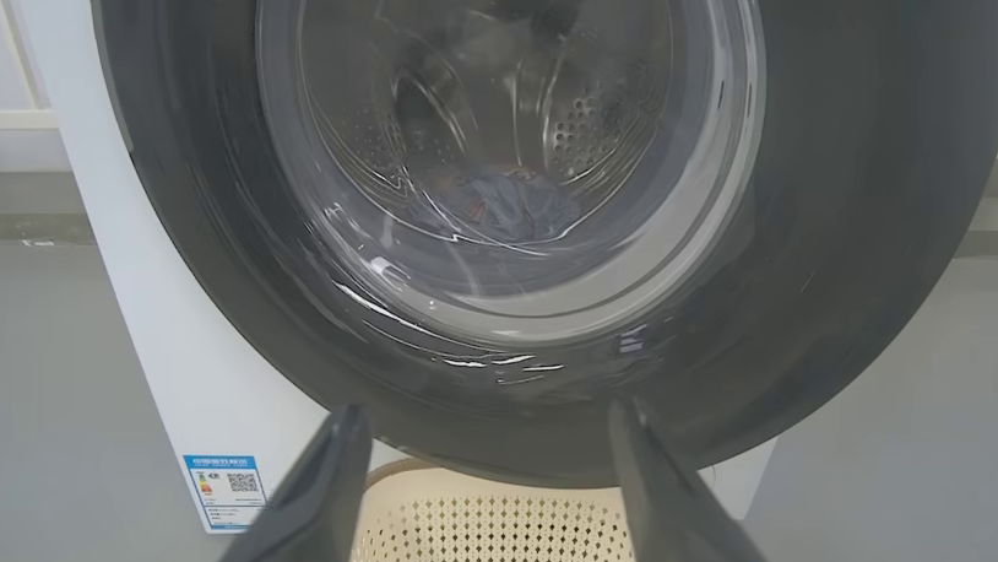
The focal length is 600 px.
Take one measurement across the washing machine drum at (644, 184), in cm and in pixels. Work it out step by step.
True size ~ 46.2 cm
Edges: (144, 184), (982, 184)
Apparent size = 982 - 144 = 838 px
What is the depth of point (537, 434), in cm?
40.8
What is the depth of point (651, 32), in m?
0.400
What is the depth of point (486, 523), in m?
0.587
